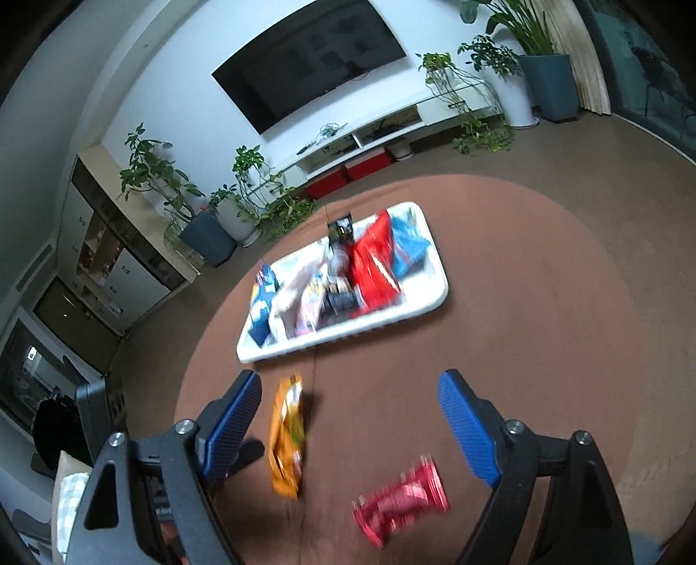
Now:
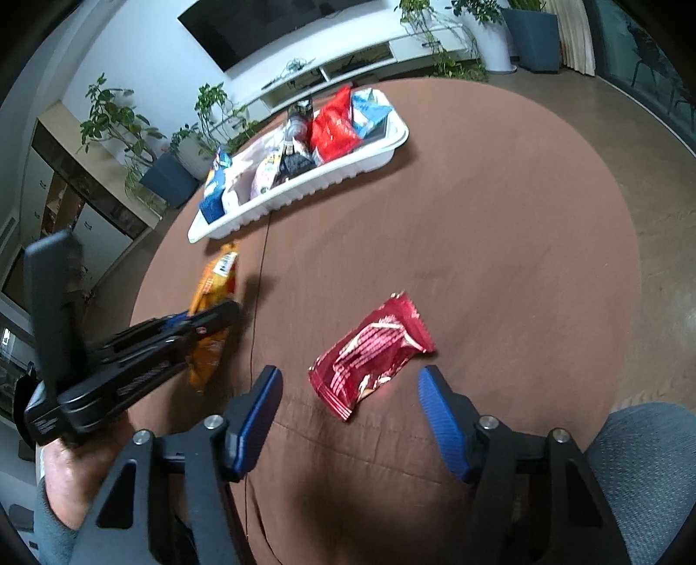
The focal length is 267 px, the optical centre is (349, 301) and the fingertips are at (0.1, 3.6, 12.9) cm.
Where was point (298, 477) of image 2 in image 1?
out of view
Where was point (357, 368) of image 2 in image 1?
[390, 516]
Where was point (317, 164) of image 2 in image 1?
[360, 307]
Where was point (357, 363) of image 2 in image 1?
[390, 514]
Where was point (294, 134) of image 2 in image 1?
[337, 269]
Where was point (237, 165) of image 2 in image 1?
[282, 296]
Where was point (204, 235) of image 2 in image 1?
[254, 358]
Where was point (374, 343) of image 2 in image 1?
[404, 504]
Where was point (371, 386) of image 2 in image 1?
[399, 527]
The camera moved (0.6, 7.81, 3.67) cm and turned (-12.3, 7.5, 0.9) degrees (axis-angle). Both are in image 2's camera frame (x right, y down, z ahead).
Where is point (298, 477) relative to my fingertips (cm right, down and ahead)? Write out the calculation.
In image 1: out of view, so can't triangulate
Estimated depth: about 11.8 cm
Right of the camera: about -2.7 cm
Down from the camera: about 9.4 cm
From the fingertips = (right, down, depth) - fingertips = (-2.7, 9.4, 11.8) - (0.1, 3.6, 12.9) = (-2.8, 5.8, -1.1) cm
If I closed now, would that point be between the fingertips? no
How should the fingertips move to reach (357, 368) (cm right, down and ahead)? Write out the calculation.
In image 1: (390, 516)
Lens distortion: too large to triangulate
Estimated depth: about 12.5 cm
Right of the camera = (x - centre x) * depth / focal length = (357 - 349) * 12.5 / 267 = 0.4 cm
Down from the camera = (y - centre y) * depth / focal length = (368 - 301) * 12.5 / 267 = 3.1 cm
From the fingertips = (right, down, depth) - fingertips = (0.4, 3.1, 12.5) - (0.1, 3.6, 12.9) = (0.3, -0.5, -0.4) cm
If I closed now, would that point be between the fingertips? yes
